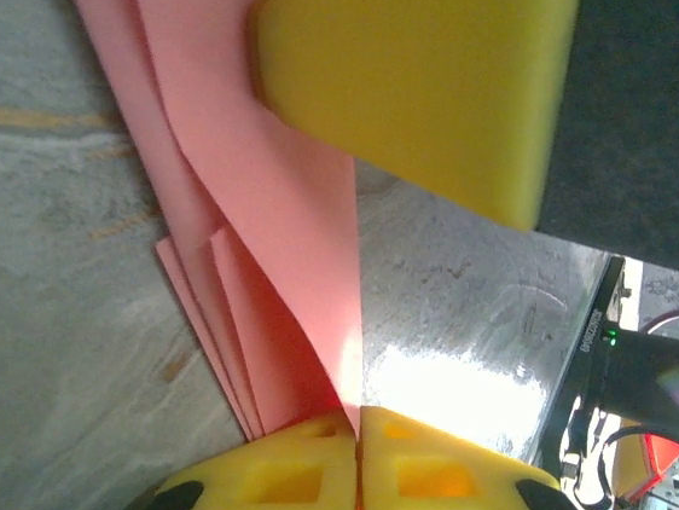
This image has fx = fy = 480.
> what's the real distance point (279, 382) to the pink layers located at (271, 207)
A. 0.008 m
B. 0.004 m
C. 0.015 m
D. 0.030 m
D
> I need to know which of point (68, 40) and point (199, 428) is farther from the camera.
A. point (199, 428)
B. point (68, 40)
A
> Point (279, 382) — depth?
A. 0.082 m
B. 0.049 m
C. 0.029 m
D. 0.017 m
A
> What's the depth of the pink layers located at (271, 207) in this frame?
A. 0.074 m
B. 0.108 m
A
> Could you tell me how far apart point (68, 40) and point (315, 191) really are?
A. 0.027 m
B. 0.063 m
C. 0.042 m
C
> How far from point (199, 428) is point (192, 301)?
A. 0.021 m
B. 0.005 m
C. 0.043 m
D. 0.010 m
A
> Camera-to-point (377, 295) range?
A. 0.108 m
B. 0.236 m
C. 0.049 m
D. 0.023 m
A
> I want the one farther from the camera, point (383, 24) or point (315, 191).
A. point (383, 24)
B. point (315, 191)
B
